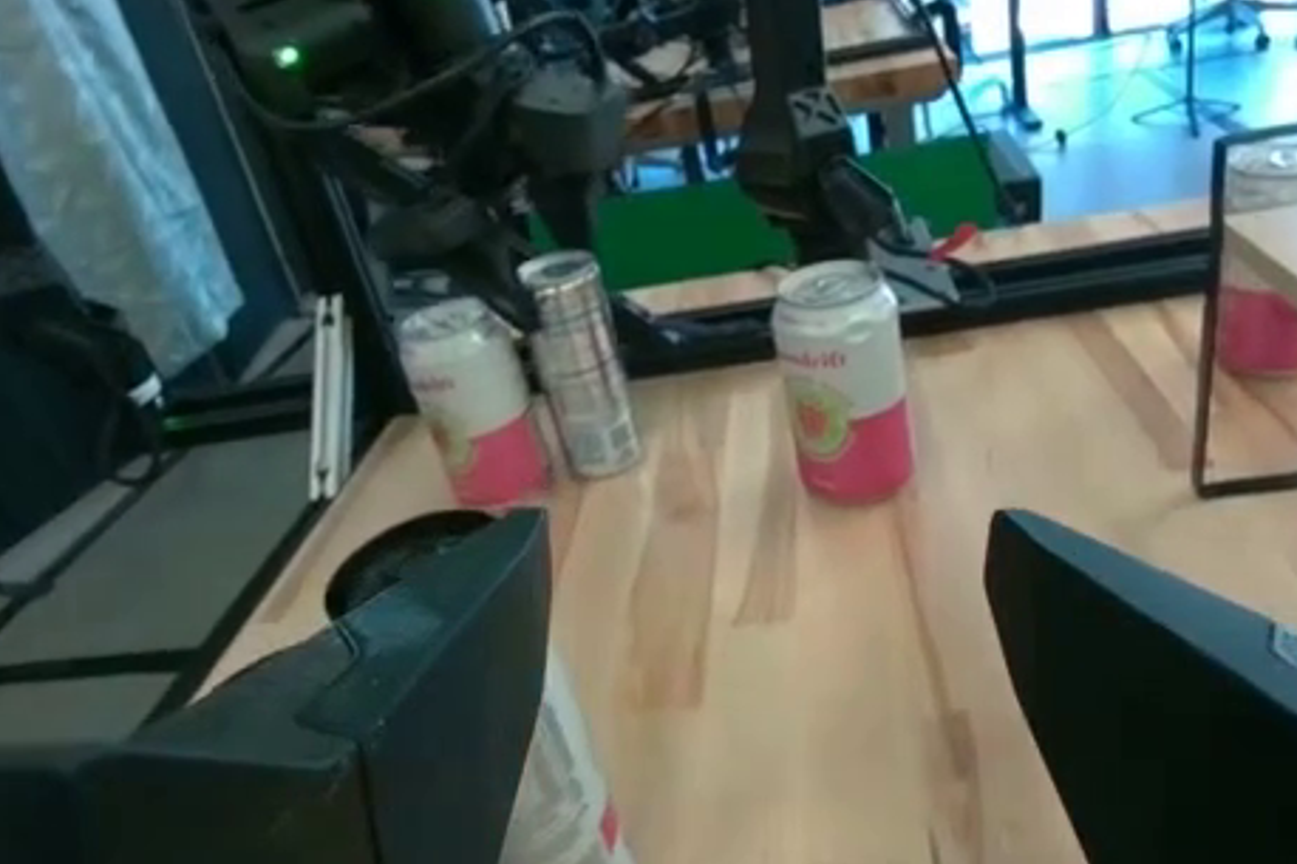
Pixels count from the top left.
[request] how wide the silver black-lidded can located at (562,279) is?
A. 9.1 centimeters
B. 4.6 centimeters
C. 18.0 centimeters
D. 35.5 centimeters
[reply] B
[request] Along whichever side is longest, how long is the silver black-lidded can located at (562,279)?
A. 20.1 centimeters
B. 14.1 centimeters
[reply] B
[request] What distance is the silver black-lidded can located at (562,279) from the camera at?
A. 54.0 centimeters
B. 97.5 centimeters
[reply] A
